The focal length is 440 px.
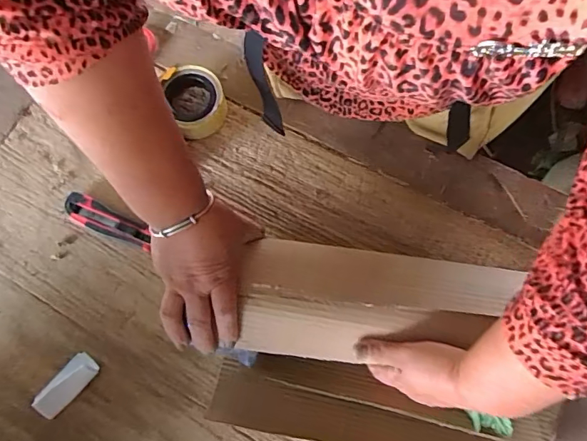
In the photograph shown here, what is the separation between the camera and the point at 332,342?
45.3 cm

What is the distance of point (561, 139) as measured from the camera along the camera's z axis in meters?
1.263

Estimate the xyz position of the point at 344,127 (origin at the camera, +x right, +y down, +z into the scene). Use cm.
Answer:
(7.5, -13.5, 64.7)

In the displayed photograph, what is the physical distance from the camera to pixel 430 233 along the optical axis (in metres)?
0.593

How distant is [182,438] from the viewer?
1.737 feet

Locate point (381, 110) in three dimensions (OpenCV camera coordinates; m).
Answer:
(0.087, -0.109, 0.442)

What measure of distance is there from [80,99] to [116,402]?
40.0cm

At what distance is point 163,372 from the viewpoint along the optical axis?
1.808ft

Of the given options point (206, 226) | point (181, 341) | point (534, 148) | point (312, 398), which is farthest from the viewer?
point (534, 148)

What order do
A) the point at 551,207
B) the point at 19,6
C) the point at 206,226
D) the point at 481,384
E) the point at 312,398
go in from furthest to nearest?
the point at 551,207 → the point at 312,398 → the point at 206,226 → the point at 481,384 → the point at 19,6

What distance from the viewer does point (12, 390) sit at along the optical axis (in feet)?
1.810

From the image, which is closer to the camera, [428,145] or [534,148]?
[428,145]

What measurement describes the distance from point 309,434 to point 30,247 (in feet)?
1.450

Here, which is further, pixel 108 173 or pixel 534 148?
pixel 534 148

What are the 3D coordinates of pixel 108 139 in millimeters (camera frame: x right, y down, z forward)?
(-139, -61, 335)

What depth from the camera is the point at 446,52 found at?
0.653 feet

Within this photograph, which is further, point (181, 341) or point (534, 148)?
point (534, 148)

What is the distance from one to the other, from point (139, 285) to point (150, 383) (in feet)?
0.414

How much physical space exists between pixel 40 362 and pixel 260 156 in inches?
15.33

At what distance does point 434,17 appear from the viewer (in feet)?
0.614

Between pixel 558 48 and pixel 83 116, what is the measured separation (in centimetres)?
29.0

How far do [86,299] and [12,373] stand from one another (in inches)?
4.81

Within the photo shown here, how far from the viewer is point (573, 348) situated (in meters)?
0.285
